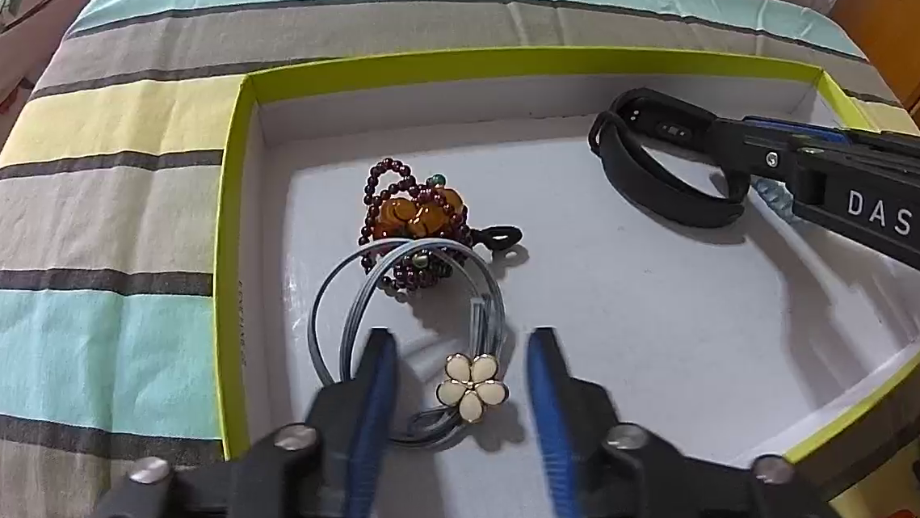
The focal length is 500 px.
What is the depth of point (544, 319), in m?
0.143
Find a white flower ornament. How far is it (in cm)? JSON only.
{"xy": [469, 387], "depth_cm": 11.5}
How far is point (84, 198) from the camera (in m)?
0.141
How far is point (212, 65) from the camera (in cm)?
19.1
